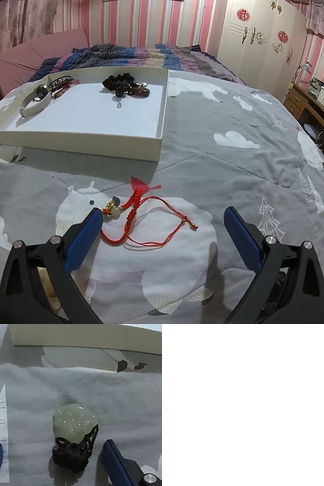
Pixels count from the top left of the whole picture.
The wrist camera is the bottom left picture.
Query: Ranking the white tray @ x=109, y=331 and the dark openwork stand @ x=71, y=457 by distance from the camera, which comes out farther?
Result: the white tray
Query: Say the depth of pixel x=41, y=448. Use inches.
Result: 4.8 inches
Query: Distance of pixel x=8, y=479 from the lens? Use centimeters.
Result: 10.7 centimeters
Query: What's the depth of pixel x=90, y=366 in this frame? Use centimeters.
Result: 16.9 centimeters
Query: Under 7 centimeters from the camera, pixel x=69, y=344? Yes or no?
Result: no
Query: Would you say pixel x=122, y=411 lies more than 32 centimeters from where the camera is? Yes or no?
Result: no
